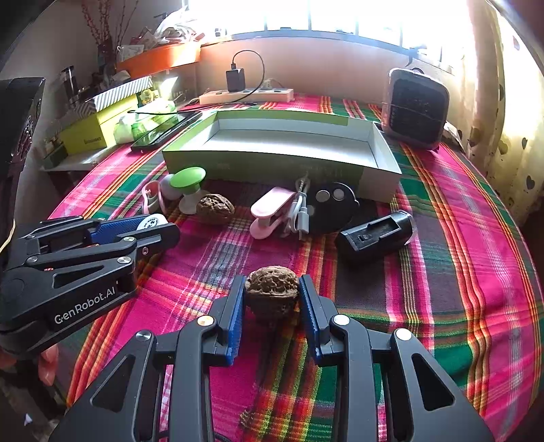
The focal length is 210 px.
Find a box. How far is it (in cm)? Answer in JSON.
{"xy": [259, 152], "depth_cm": 17.5}
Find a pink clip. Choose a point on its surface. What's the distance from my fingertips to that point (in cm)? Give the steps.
Where the fingertips would meet: pixel (272, 285), depth ≈ 12.9 cm
Pink clip: pixel (274, 203), depth ≈ 15.0 cm
Forward = object depth - fingertip depth = 15.0 - 12.9 = 2.1 cm
Right of the fingertips ≈ 0.2 cm
Down from the fingertips ≈ -5.4 cm
Total distance = √(forward² + right² + down²) = √(2.1² + 0.2² + (-5.4)²) = 5.8 cm
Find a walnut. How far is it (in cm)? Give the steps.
Pixel: (214, 209)
Edge pixels: (196, 208), (234, 210)
Span in pixels = √((234 - 196)² + (210 - 208)²) = 38 px
Physical span ≈ 3.0 cm
Distance from the camera = focal length × physical span / span in pixels = 210 × 3.0 / 38 = 16.6 cm
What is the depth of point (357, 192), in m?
0.181
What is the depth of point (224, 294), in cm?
12.8
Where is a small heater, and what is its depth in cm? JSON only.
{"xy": [414, 111], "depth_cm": 23.9}
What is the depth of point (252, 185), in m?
0.204
